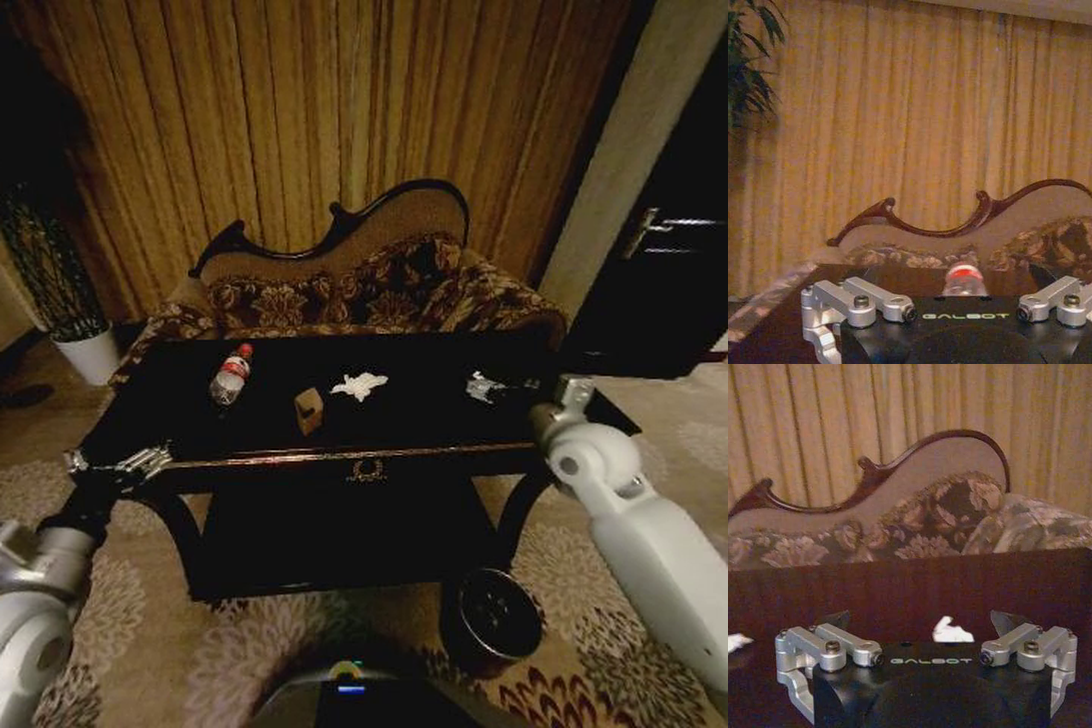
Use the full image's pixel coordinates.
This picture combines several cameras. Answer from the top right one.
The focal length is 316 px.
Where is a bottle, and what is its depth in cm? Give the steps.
Pixel: (963, 281)
Edges: (945, 279), (983, 279)
Apparent size = 983 - 945 = 38 px
Actual size: about 6.0 cm
Distance from the camera = focal length * actual size / apparent size = 316 * 6.0 / 38 = 49.9 cm
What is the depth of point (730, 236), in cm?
223.2
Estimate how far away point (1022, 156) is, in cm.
249.0
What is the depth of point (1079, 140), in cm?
255.7
